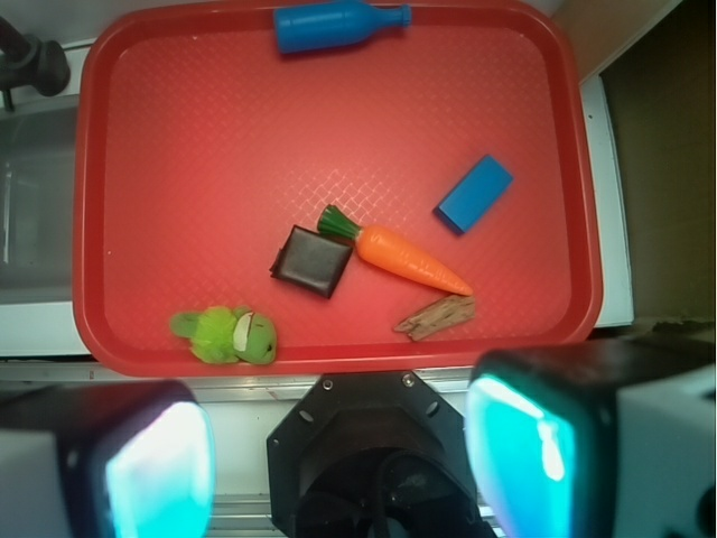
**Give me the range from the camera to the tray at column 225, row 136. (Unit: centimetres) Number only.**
29.2

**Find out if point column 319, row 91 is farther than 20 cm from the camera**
yes

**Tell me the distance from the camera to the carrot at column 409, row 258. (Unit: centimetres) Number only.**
27.1

